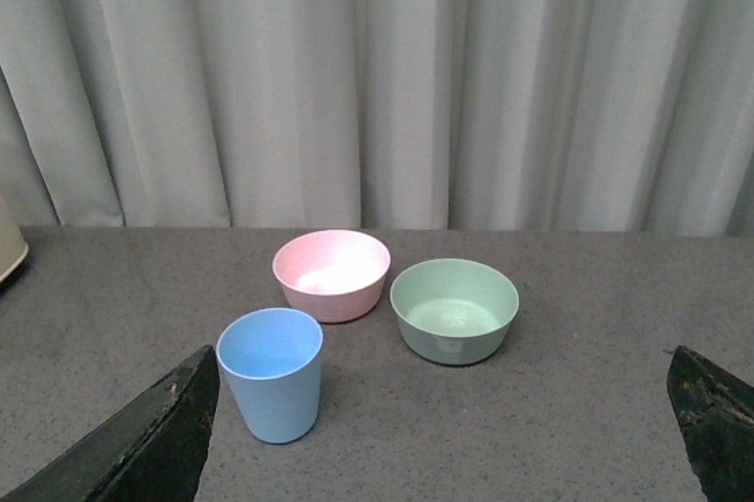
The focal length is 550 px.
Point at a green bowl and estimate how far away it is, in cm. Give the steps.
Location: (456, 306)
Edges: (395, 312), (516, 312)
Size in the image = 516 − 395 = 121 px
Real size ≈ 11.3 cm
Depth = focal length × real size / size in the image = 550 × 11.3 / 121 = 51.4 cm
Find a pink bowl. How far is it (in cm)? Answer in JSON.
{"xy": [329, 273], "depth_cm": 60.7}
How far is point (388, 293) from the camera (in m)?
0.585
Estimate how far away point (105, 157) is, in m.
0.682
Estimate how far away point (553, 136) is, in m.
0.689
